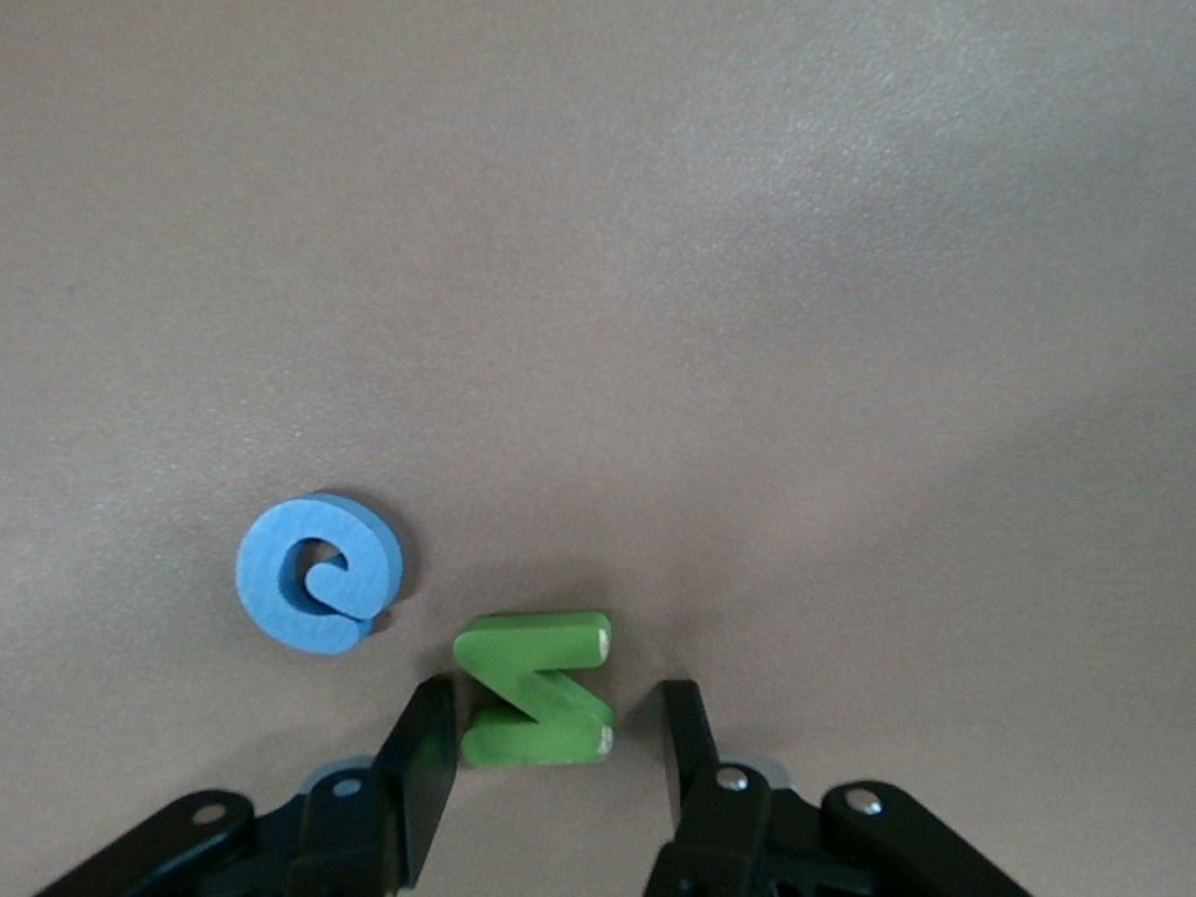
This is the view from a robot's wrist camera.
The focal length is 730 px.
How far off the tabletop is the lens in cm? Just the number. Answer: 14.9
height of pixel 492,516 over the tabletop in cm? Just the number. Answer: 0.0
